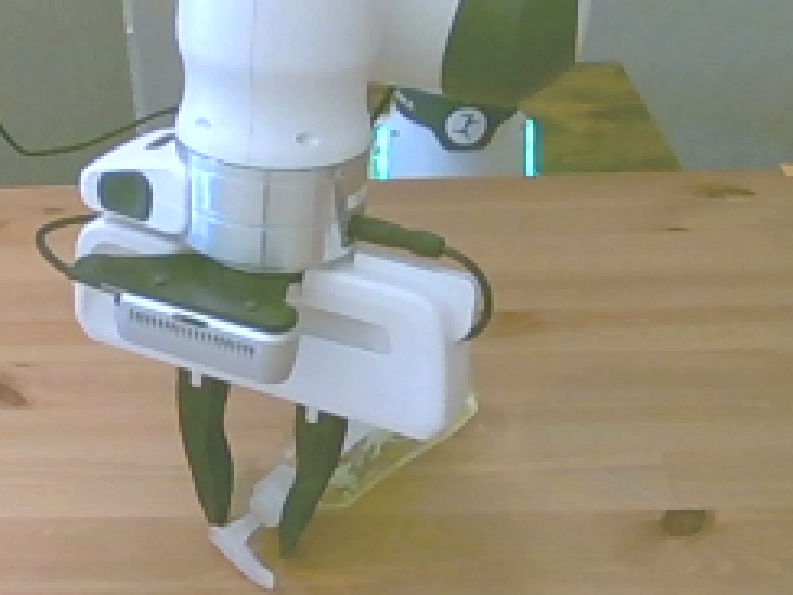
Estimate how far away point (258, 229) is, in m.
0.55
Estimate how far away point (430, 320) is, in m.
0.55
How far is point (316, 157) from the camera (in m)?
0.54
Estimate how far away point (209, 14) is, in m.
0.52
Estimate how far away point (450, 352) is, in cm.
56.9
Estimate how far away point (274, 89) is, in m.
0.52
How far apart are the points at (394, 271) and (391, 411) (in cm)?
6.5
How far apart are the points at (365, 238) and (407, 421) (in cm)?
8.5
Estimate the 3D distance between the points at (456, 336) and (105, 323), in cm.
17.9
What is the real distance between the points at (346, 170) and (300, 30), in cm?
7.1
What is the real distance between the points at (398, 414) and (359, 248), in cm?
7.7
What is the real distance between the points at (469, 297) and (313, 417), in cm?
10.3
